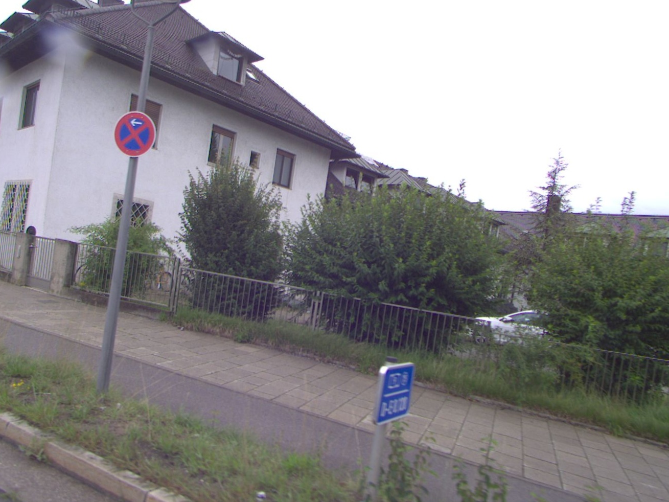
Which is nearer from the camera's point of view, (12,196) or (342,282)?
(342,282)

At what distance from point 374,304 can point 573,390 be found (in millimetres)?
3718

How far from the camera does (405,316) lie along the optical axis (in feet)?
30.7

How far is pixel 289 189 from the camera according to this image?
801 inches

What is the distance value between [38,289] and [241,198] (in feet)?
18.1

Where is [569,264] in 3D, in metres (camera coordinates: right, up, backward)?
(4.36, -0.25, -9.65)

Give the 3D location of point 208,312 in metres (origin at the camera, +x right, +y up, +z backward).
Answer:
(-2.43, -1.14, -9.54)

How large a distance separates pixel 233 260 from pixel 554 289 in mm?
6214

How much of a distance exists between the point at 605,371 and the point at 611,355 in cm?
38

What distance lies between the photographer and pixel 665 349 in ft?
29.6

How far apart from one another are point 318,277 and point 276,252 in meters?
2.35

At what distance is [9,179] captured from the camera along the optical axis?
16.4 meters

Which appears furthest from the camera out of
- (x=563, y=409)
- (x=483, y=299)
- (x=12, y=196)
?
(x=12, y=196)

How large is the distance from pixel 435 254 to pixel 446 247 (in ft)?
0.75

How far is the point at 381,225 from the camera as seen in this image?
9554 millimetres

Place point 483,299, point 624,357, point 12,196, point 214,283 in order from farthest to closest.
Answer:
point 12,196, point 214,283, point 483,299, point 624,357

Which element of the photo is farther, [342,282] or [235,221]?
[235,221]

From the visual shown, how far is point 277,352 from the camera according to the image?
864cm

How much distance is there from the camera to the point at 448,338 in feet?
30.6

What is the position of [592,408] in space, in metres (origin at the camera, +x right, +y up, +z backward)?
(3.75, -2.22, -7.47)

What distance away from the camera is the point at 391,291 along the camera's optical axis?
30.3 ft

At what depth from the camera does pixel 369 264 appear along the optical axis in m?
9.20
